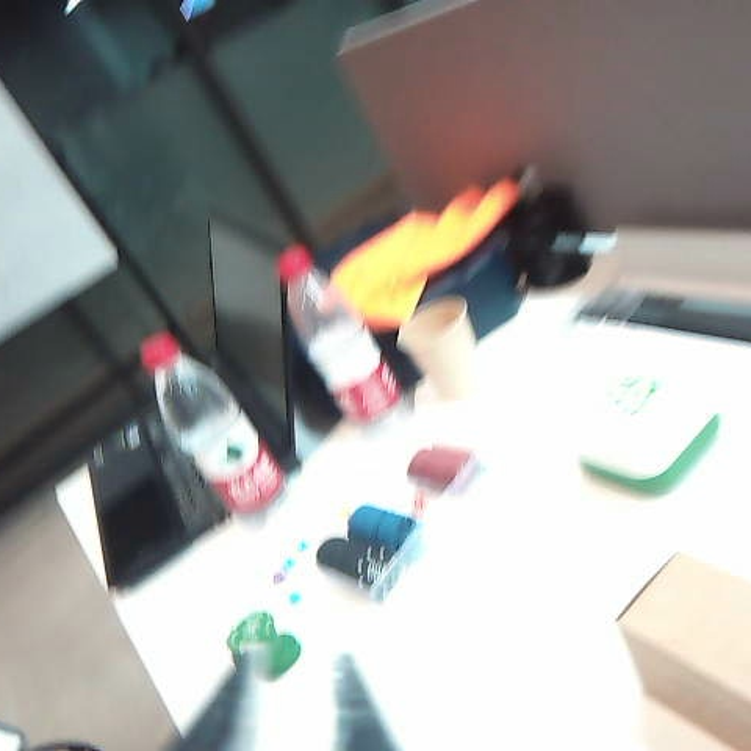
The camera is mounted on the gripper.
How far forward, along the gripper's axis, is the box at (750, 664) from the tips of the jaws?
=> 16.4 centimeters
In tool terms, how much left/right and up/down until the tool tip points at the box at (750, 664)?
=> Right by 19.3 centimeters, down by 22.0 centimeters
